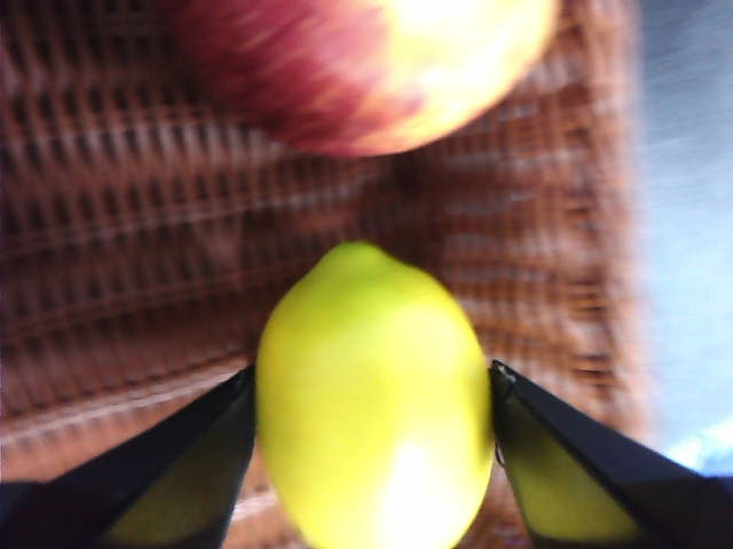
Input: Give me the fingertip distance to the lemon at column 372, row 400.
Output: About 3.1 centimeters
